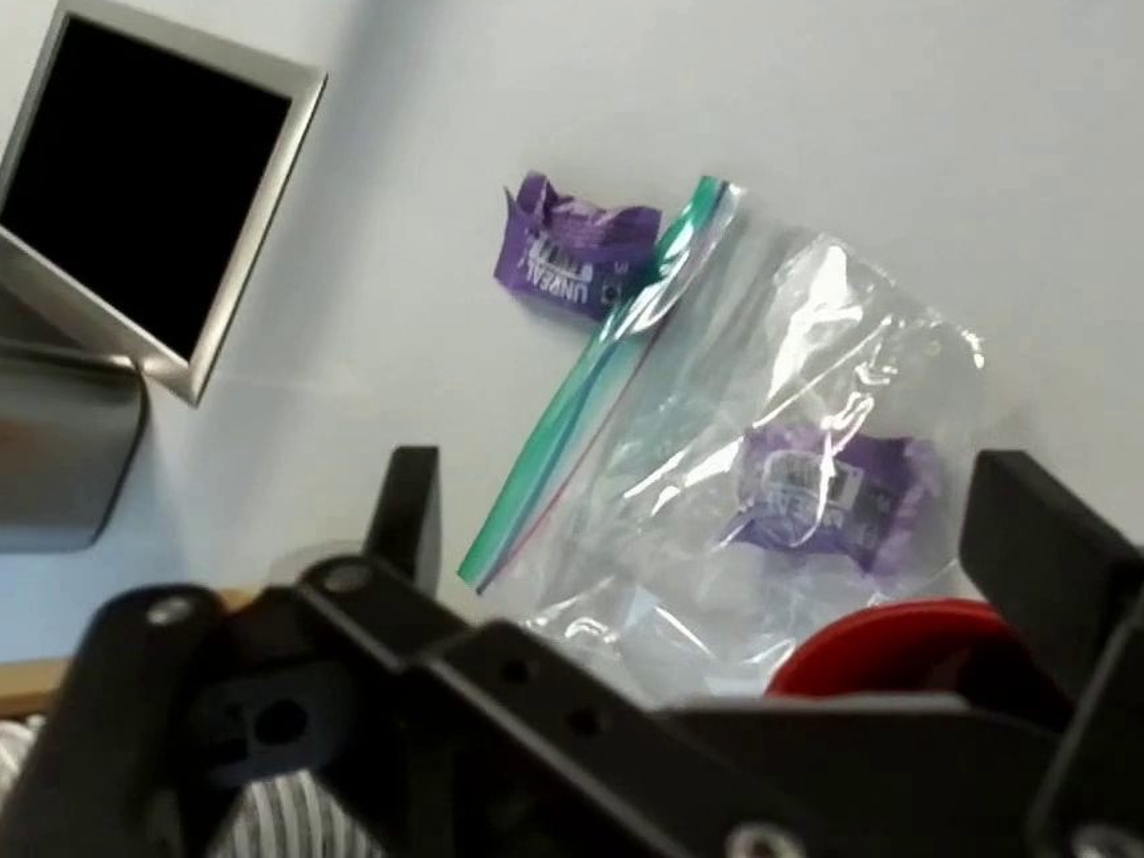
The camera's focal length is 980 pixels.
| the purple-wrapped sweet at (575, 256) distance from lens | 14.5 in. |
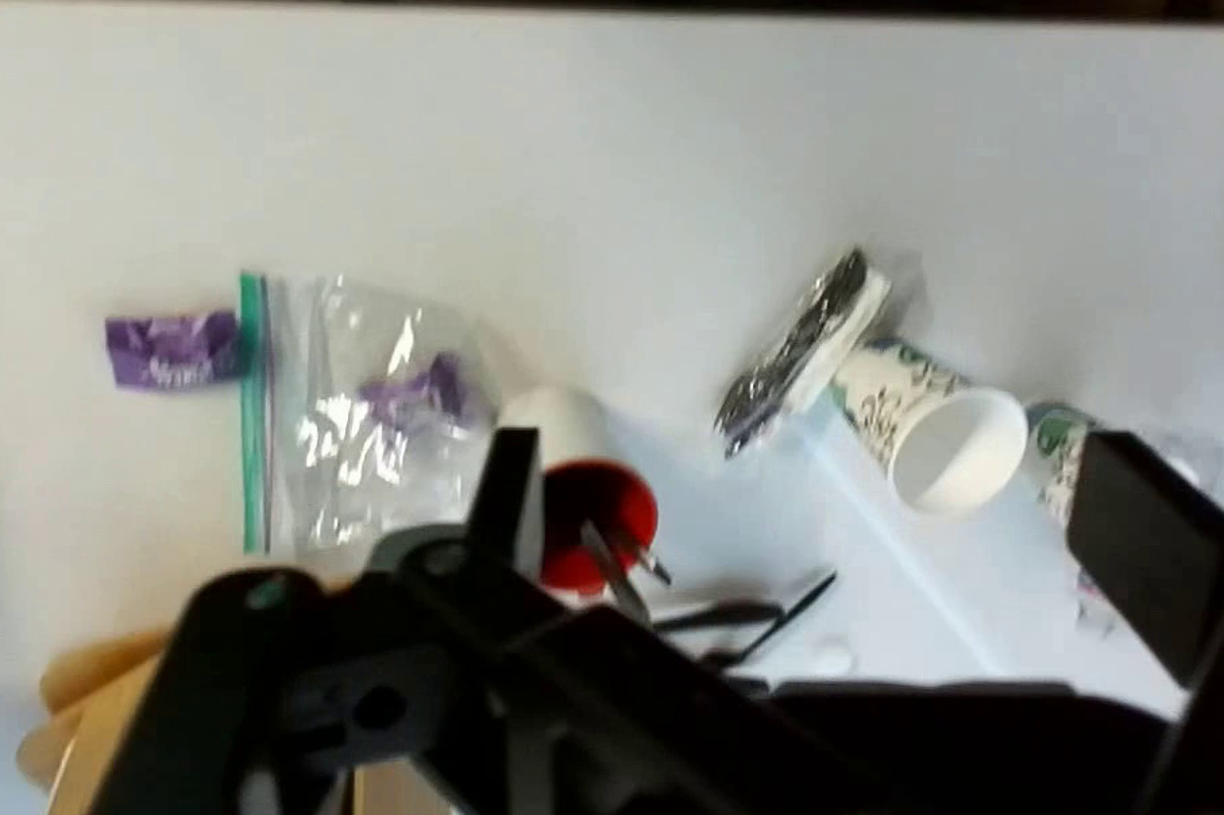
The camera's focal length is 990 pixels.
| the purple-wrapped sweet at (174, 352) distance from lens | 21.5 in. |
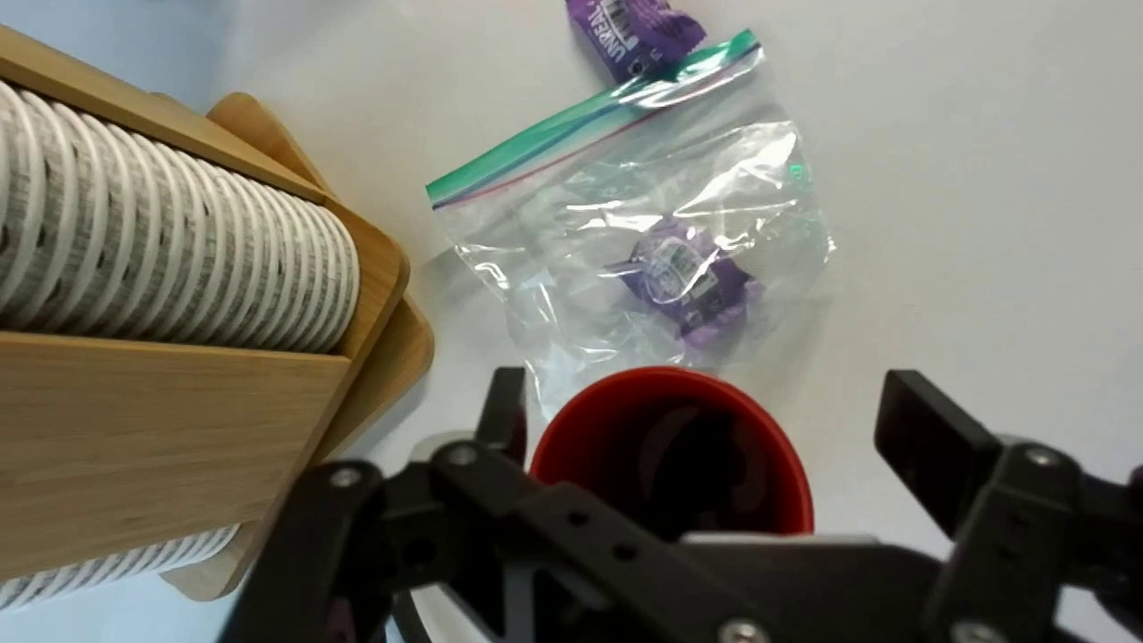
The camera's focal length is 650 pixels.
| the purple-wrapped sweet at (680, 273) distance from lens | 11.6 in. |
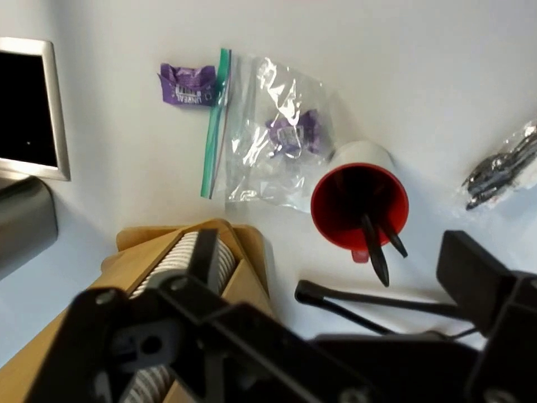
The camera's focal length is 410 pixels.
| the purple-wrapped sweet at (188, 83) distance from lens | 18.7 in. |
